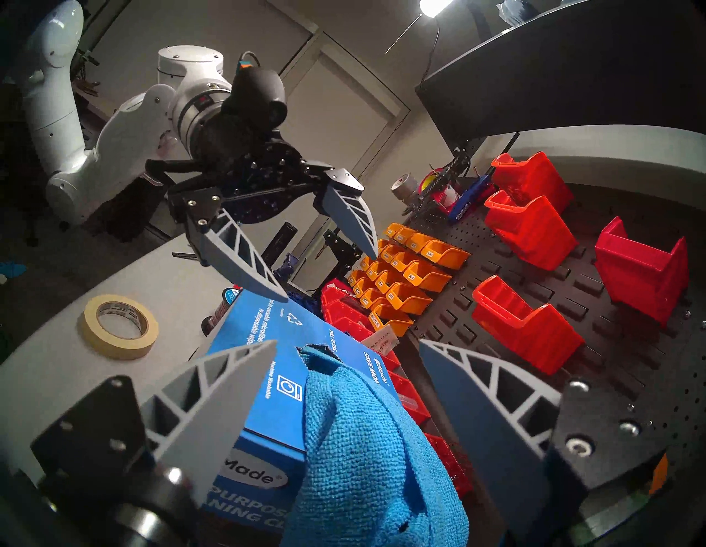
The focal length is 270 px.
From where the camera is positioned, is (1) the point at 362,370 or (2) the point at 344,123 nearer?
(1) the point at 362,370

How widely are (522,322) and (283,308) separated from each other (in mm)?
274

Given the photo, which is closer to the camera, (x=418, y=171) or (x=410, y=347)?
(x=410, y=347)

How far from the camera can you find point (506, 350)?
18.05 inches

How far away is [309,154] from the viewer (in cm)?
236.6

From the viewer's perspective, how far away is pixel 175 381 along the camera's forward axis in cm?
7.1

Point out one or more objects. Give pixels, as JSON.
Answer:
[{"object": "towel", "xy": [363, 438]}]

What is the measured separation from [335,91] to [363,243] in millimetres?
2552

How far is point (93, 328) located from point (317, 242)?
2333mm

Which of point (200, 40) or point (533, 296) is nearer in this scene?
point (533, 296)

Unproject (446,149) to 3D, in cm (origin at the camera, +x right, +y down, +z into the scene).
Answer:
(64.3, -80.2, 169.5)

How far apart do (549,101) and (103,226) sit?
9.290 feet

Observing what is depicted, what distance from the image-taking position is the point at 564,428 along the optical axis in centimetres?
5.0

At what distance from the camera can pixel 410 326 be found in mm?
702

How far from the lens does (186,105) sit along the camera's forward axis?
219mm

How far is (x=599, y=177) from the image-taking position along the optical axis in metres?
0.578

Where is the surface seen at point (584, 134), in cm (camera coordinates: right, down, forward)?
(73.4, -42.4, 68.2)

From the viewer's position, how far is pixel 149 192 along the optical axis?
1.975m
